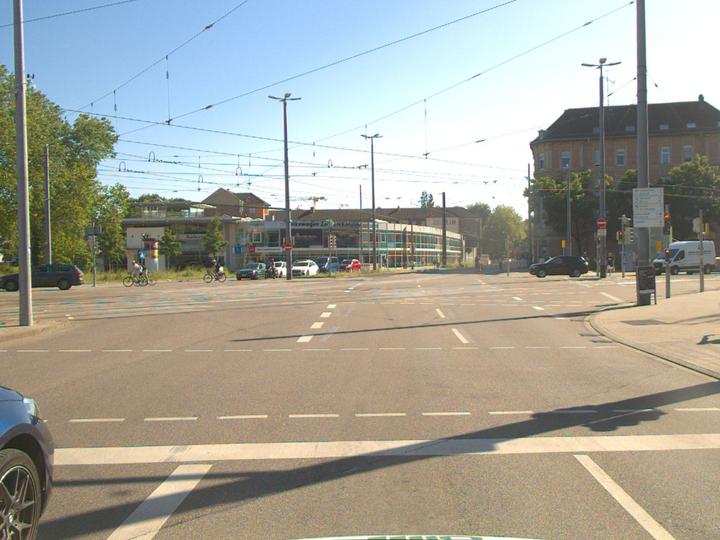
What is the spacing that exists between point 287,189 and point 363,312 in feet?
122

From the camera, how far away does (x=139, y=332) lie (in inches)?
644

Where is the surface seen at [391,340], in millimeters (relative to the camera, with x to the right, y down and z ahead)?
(642, 1361, 14729)

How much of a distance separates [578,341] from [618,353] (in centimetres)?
203

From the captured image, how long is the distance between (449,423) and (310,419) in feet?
4.62

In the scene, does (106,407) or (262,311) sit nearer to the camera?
(106,407)

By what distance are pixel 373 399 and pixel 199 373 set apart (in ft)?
10.5

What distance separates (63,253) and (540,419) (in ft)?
263

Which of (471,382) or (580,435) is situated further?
(471,382)

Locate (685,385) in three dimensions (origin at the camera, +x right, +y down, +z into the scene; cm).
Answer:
(422, 143, 927)

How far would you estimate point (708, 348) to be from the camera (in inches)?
500

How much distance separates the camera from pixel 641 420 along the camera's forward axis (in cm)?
721

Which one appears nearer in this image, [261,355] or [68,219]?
[261,355]

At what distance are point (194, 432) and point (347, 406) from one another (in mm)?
1798

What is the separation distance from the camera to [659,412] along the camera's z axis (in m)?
7.51

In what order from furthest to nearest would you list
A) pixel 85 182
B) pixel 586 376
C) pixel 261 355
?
pixel 85 182, pixel 261 355, pixel 586 376

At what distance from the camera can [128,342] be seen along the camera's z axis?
14307 millimetres

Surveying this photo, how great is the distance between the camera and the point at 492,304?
25.1 m

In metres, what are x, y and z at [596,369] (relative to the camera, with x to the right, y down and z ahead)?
(3.52, 1.41, 10.71)

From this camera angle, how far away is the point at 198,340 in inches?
582

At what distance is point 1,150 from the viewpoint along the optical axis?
71.2 m

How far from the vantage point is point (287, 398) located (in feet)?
27.5

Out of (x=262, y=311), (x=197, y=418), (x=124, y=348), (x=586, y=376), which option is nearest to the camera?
(x=197, y=418)
